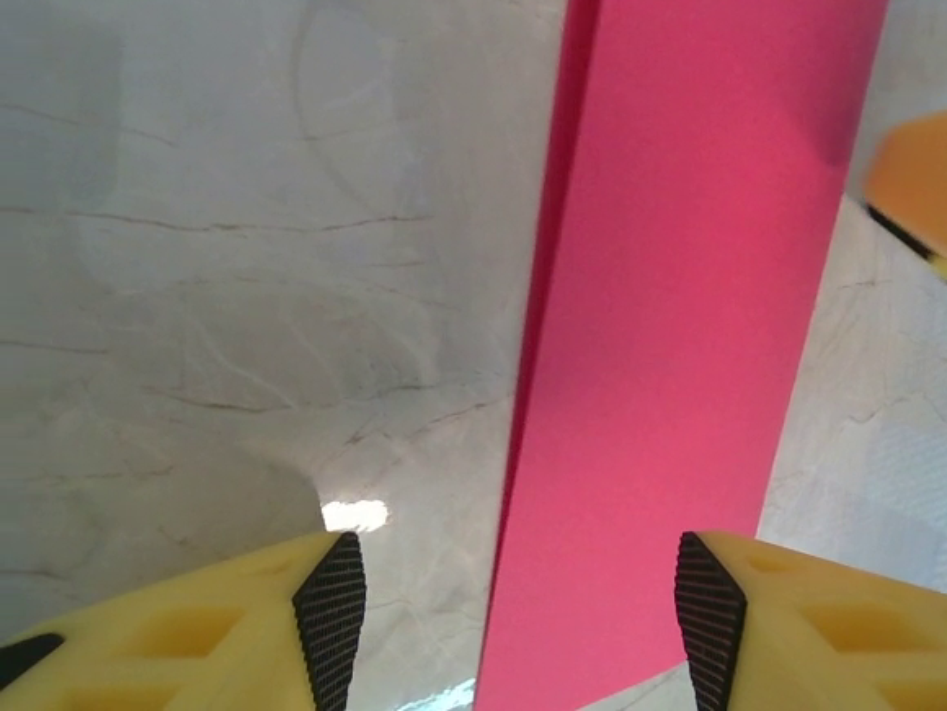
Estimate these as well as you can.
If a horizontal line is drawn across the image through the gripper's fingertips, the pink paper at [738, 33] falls above it.
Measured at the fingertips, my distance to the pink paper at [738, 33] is 4.2 inches.
